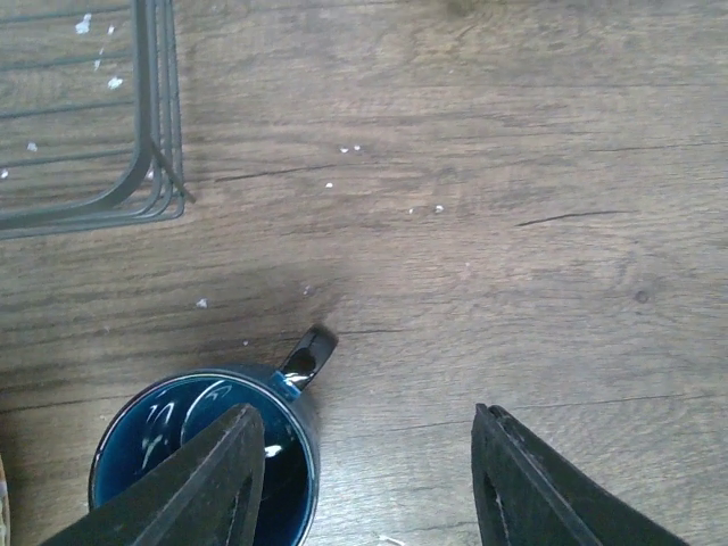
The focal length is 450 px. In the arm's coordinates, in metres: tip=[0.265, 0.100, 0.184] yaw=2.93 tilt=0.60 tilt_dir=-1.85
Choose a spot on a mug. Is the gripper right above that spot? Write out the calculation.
Mug: pixel (165, 415)
Where the gripper would land: (356, 376)
Gap right in the image ≈ -0.092 m
Gap up in the image ≈ -0.015 m
Image right, in the arm's axes = (cos(yaw), sin(yaw)) = (cos(2.93), sin(2.93)) = (-0.978, 0.210)
Image up, in the arm's axes = (-sin(yaw), cos(yaw)) = (-0.210, -0.978)
Move = gap right · image right + gap up · image up = -0.092 · (-0.978, 0.210) + (-0.015) · (-0.210, -0.978) = (0.093, -0.005) m
Target = tip + move = (0.265, 0.100) + (0.093, -0.005) = (0.358, 0.095) m
Distance to move = √(0.093² + (-0.005)²) = 0.093 m
Lined up (within 0.02 m)? 0.093 ≥ 0.02, so no
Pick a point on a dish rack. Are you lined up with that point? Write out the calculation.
Dish rack: pixel (92, 131)
Where the gripper would land: (356, 376)
Gap right in the image ≈ -0.165 m
Gap up in the image ≈ 0.150 m
Image right, in the arm's axes = (cos(yaw), sin(yaw)) = (cos(2.93), sin(2.93)) = (-0.978, 0.210)
Image up, in the arm's axes = (-sin(yaw), cos(yaw)) = (-0.210, -0.978)
Move = gap right · image right + gap up · image up = -0.165 · (-0.978, 0.210) + 0.150 · (-0.210, -0.978) = (0.130, -0.181) m
Target = tip + move = (0.265, 0.100) + (0.130, -0.181) = (0.395, -0.081) m
Distance to move = √(0.130² + (-0.181)²) = 0.223 m
Lined up (within 0.02 m)? 0.223 ≥ 0.02, so no
